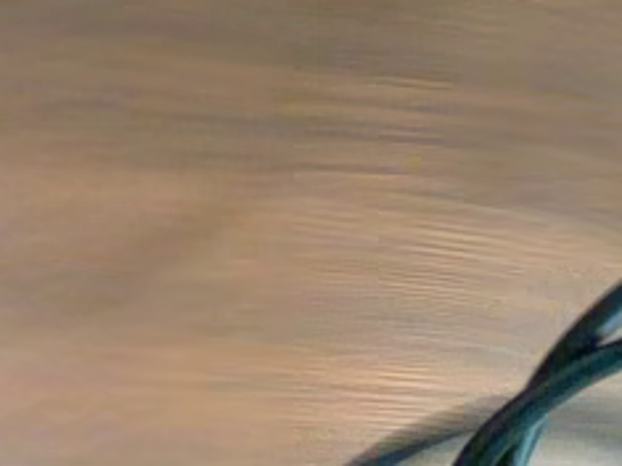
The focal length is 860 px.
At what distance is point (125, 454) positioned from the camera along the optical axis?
0.848 ft

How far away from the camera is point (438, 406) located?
27.0 centimetres

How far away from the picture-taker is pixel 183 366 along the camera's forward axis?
26.0 cm

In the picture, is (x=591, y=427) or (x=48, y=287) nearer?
(x=48, y=287)

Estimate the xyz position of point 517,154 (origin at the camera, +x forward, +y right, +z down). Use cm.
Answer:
(27.1, 6.7, -2.5)

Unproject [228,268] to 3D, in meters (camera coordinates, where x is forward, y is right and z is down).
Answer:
(0.261, -0.023, 0.010)

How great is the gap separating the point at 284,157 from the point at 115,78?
2.05 inches

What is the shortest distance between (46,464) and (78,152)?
88mm

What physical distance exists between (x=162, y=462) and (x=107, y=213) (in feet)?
0.24

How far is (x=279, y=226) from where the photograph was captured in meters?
0.26

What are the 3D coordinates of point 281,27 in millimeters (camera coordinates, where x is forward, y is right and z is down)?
(262, -8, -61)

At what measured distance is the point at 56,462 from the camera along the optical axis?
257 mm

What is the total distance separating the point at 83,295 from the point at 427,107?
115 millimetres

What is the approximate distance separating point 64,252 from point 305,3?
0.10 meters

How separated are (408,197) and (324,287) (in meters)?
0.04

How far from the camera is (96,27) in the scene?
0.26m

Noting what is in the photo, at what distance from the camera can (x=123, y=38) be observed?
0.26 meters

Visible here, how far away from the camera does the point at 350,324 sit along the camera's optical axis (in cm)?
26.6

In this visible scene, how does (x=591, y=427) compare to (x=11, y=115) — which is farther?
(x=591, y=427)

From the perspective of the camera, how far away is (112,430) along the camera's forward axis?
0.26m
